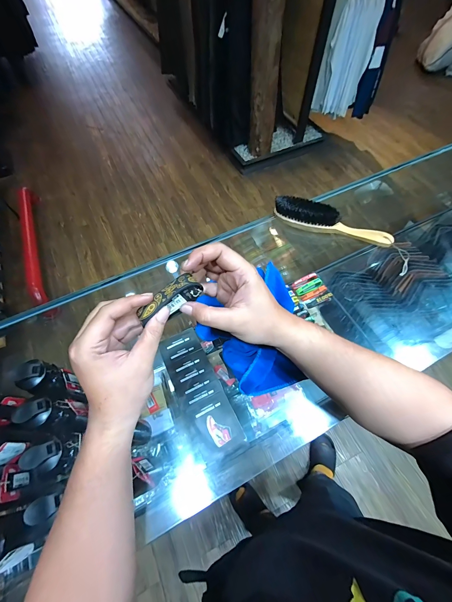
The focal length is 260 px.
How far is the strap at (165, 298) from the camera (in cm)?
31.3
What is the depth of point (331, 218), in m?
0.51
